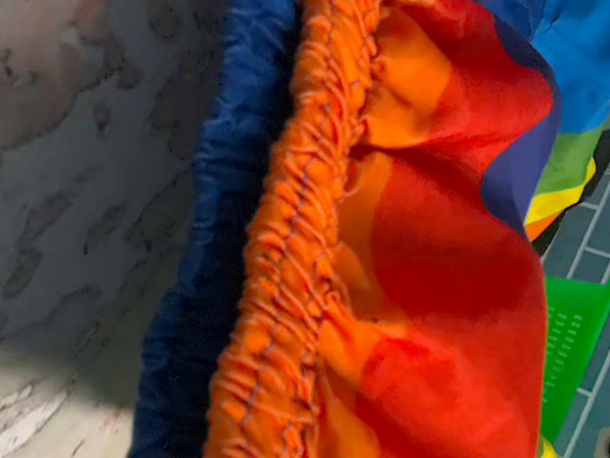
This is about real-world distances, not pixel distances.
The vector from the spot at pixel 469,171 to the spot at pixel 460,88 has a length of 2.0 cm.
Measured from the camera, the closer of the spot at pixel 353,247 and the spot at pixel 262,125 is the spot at pixel 262,125.
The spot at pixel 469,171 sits 15.2 cm from the camera.
